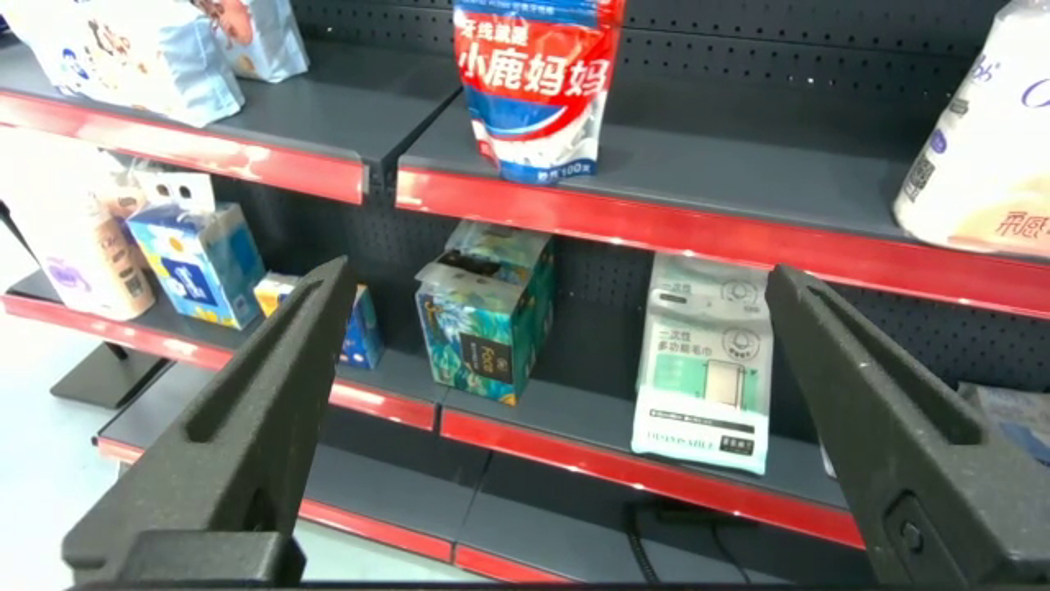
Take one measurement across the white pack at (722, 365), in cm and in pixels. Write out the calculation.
Real span ≈ 16.5 cm
Endpoints: (642, 355), (769, 371)
Span in pixels = √((769 - 642)² + (371 - 355)²) = 128 px
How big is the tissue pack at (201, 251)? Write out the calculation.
Real span ≈ 19.7 cm
Endpoints: (178, 205), (239, 327)
Span in pixels = √((239 - 178)² + (327 - 205)²) = 136 px
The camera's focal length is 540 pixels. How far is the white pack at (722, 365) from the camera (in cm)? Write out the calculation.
Distance = focal length · real span / span in pixels = 540 · 16.5 / 128 = 69.6 cm
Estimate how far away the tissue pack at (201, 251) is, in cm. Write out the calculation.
Distance = focal length · real span / span in pixels = 540 · 19.7 / 136 = 78.2 cm
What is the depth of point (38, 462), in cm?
121.1
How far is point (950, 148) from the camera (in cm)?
39.3
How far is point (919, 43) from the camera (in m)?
0.569
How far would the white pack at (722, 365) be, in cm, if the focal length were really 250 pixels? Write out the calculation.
Distance = focal length · real span / span in pixels = 250 · 16.5 / 128 = 32.2 cm
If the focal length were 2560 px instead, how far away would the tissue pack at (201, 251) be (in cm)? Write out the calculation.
Distance = focal length · real span / span in pixels = 2560 · 19.7 / 136 = 370.8 cm
